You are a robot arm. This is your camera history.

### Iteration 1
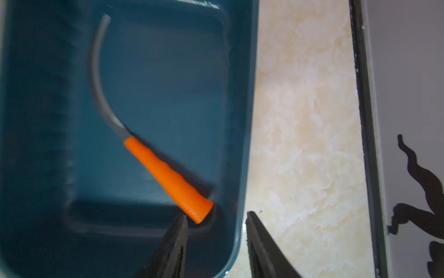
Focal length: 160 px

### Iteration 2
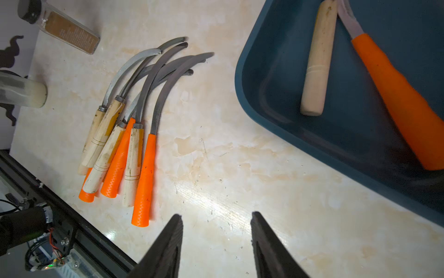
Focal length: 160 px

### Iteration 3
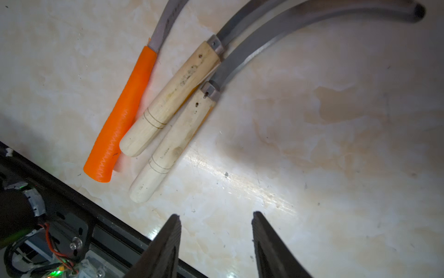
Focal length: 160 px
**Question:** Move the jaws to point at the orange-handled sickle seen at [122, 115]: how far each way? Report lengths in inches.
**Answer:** 4.0 left; 1.2 up

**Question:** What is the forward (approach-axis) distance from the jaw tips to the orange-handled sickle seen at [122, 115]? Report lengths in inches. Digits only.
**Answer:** 3.7

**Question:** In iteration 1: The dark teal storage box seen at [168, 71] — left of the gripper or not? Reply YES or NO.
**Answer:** YES.

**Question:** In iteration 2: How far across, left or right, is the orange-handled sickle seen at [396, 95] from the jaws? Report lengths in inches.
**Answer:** 7.2 right

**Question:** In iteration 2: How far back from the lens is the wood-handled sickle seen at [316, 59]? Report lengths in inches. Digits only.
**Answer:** 7.1

